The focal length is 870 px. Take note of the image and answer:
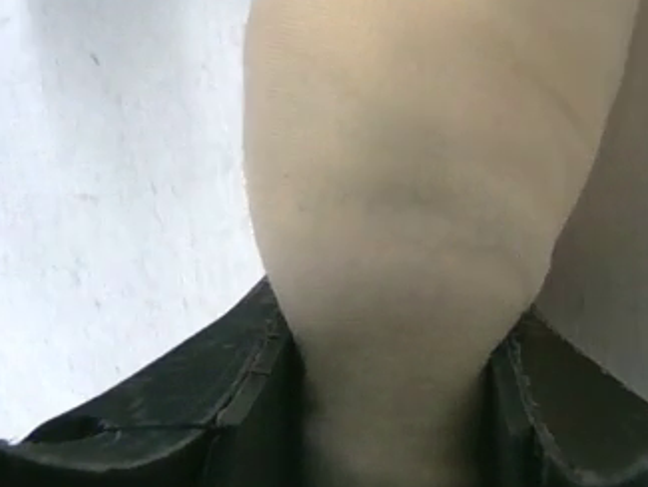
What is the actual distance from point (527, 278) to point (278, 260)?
0.029m

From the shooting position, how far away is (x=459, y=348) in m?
0.095

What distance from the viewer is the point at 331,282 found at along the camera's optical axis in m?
0.099

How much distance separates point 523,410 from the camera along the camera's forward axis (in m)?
0.079

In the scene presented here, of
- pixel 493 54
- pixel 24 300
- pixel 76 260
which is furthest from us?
pixel 24 300

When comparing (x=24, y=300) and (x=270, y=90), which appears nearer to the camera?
(x=270, y=90)

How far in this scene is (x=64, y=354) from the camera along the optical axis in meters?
0.248

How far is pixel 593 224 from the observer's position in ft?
0.441

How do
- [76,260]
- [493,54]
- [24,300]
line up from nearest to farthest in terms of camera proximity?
1. [493,54]
2. [76,260]
3. [24,300]

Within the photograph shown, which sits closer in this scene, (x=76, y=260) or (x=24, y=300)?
(x=76, y=260)

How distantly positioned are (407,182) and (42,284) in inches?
6.86

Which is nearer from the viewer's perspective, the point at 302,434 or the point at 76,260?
the point at 302,434

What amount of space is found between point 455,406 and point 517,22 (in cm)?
4.3

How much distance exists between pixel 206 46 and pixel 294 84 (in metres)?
0.091

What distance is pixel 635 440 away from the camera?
0.229ft

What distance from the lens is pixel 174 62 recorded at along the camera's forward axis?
192 millimetres

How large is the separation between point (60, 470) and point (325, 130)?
5.9 cm

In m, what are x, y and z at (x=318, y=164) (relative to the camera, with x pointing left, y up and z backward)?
(0.000, 0.009, -0.098)

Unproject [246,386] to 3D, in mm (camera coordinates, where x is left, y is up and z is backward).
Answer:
(7, -14, -89)

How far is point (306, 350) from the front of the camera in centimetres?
10.4

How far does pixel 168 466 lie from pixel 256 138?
0.170 ft

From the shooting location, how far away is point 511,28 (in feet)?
0.305

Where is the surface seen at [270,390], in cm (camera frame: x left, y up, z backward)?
(0.5, -1.5, -9.0)
